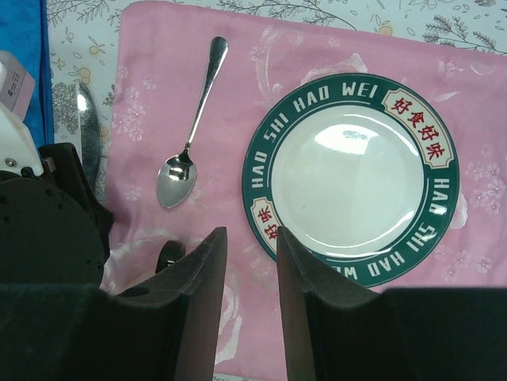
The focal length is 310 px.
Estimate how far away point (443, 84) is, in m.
0.291
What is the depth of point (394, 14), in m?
0.294
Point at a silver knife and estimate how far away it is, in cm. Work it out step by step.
Position in the image: (87, 110)
Opposite edges: (85, 85), (95, 185)
Size in the image = √((95 − 85)² + (185 − 85)²) = 100 px
Physical size ≈ 10.1 cm
Distance = focal length × physical size ÷ size in the image = 310 × 10.1 ÷ 100 = 31.3 cm
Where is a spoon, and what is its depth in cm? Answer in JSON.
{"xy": [177, 178], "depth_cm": 29.9}
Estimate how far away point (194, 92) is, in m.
0.303
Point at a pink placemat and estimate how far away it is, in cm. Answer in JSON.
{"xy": [275, 55], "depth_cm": 29.5}
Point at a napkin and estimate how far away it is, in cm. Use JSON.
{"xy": [24, 25], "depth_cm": 30.2}
